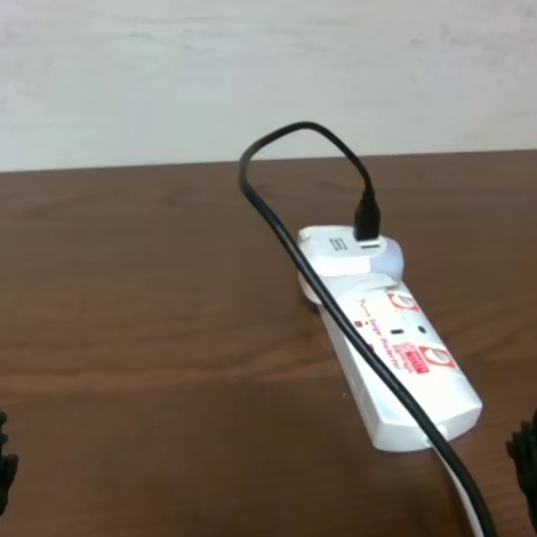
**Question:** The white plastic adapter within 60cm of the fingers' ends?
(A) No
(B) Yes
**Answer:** (B)

